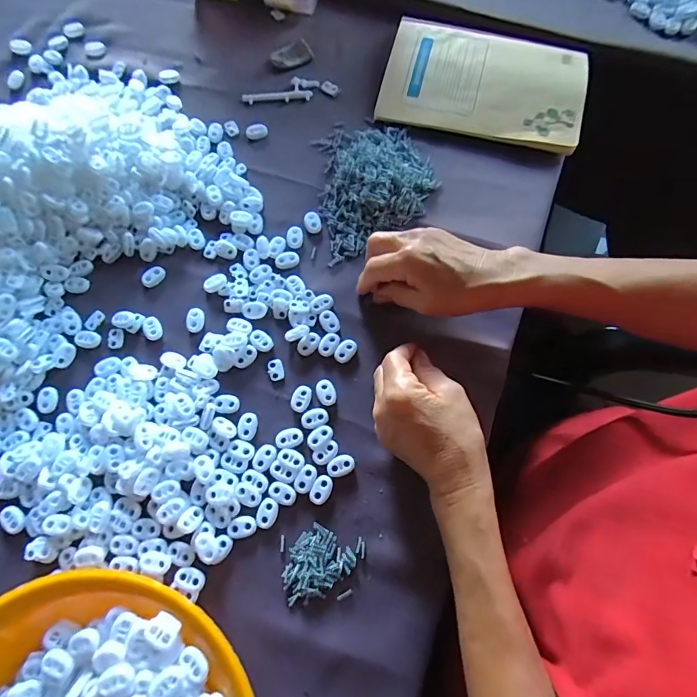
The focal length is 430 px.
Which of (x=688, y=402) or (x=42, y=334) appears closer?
(x=688, y=402)

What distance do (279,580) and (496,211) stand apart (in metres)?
0.385

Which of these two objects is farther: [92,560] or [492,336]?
[492,336]

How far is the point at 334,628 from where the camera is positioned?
31.5 cm

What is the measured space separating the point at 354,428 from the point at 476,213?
24.7 cm

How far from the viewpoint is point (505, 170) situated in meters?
0.447

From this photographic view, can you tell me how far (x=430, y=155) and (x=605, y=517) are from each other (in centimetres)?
36.2

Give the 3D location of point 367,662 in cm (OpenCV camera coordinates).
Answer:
(1.3, 22.4, 30.8)

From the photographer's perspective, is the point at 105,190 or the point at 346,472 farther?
the point at 105,190

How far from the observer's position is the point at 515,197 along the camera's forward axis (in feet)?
1.438

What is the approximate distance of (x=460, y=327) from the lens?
389 mm

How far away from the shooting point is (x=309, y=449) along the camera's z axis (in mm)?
354

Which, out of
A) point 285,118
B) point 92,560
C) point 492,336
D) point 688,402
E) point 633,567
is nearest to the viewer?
point 633,567

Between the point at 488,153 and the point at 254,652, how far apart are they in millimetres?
495

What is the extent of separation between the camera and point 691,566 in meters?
0.220

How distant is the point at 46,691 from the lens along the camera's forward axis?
11.38 inches

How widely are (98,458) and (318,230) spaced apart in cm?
27.7

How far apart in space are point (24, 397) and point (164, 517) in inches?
6.63

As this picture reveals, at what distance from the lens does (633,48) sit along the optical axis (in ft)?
1.565

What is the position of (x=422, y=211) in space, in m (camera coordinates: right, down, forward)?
(0.073, -0.136, 0.428)

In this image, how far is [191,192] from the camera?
17.06 inches

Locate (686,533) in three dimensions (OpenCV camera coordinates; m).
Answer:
(0.183, 0.100, 0.233)

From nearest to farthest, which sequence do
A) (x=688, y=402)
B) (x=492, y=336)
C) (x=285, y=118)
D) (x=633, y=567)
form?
(x=633, y=567) < (x=688, y=402) < (x=492, y=336) < (x=285, y=118)
